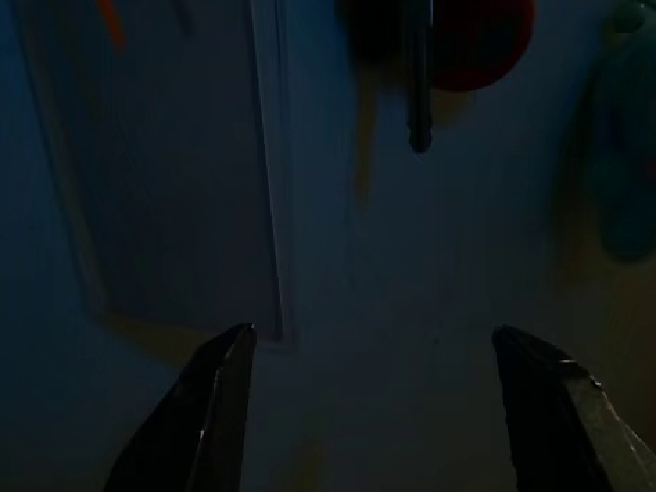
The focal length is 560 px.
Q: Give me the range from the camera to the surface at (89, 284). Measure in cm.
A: 14.9 centimetres.
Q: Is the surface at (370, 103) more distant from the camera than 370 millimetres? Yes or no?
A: No.
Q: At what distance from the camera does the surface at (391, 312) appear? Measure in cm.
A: 22.8 centimetres.
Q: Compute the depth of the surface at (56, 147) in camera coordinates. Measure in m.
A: 0.133 metres.
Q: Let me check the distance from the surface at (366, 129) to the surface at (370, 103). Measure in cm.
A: 0.8 centimetres.
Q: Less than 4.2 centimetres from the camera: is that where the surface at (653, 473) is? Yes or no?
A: No.
